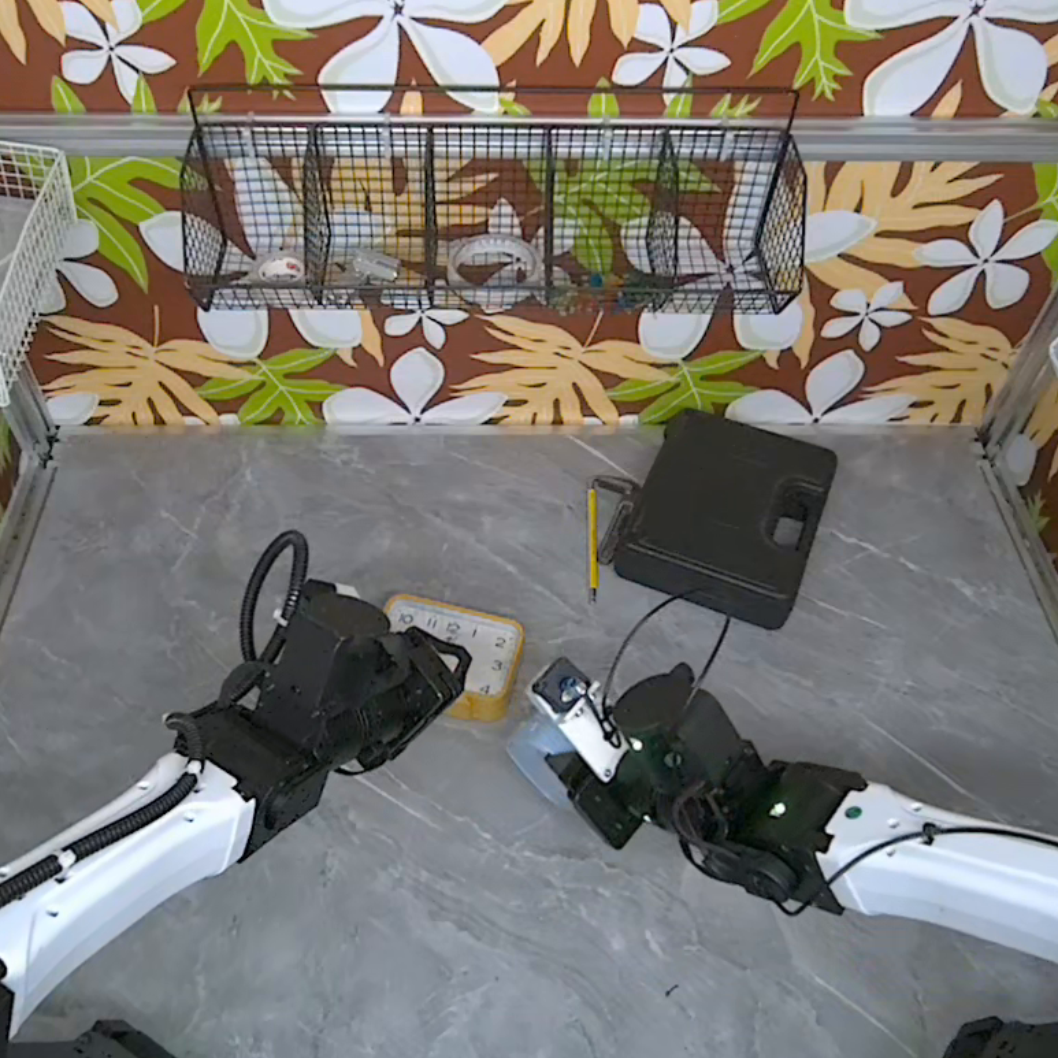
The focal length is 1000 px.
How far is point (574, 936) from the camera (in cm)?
85.8
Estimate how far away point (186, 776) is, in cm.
56.7
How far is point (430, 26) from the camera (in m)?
0.883
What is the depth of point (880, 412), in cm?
125.4
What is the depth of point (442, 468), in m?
1.208
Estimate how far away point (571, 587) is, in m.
1.087
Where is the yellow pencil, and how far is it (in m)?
(594, 509), 1.152 m
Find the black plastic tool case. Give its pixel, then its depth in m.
(723, 516), 1.069 m
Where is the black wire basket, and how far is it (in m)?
(434, 197), 0.982 m
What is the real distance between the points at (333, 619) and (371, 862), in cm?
33.8
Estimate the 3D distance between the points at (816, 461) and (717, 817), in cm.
60.9
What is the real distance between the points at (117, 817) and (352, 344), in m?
0.739
